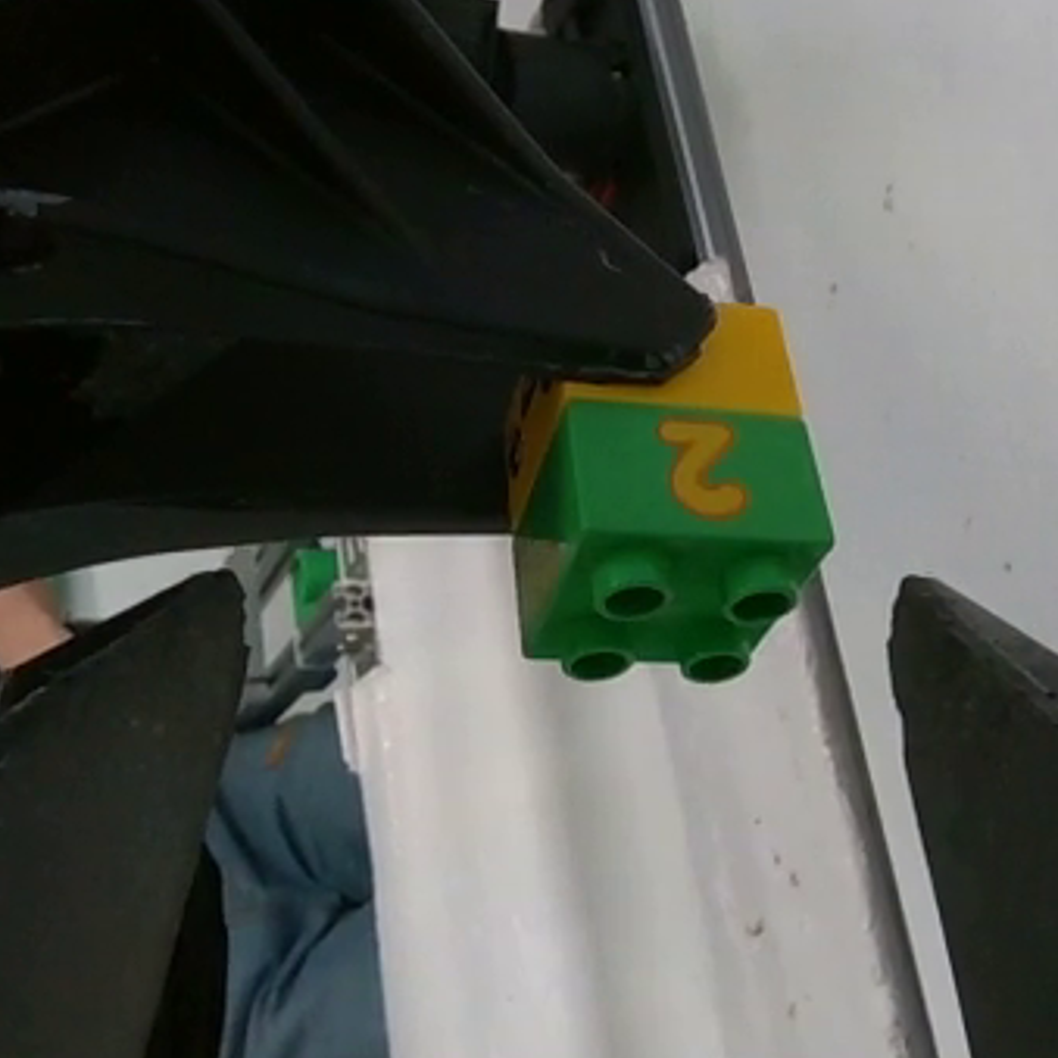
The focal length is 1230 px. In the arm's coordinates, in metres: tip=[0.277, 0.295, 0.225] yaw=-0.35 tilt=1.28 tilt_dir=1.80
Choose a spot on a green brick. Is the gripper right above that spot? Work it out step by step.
Green brick: pixel (675, 522)
Spot straight below the gripper: (573, 597)
Error right in the image ≈ 0.014 m
Error up in the image ≈ 0.009 m
Image right, in the arm's axes = (cos(yaw), sin(yaw)) = (cos(-0.35), sin(-0.35)) = (0.939, -0.343)
Image up, in the arm's axes = (-sin(yaw), cos(yaw)) = (0.343, 0.939)
Move = error right × image right + error up × image up = 0.014 × (0.939, -0.343) + 0.009 × (0.343, 0.939) = (0.016, 0.004) m
New position = tip + move = (0.277, 0.295) + (0.016, 0.004) = (0.293, 0.299) m
Distance to move = √(0.016² + 0.004²) = 0.016 m
Lined up (within 0.02 m)? 0.016 < 0.02, so yes
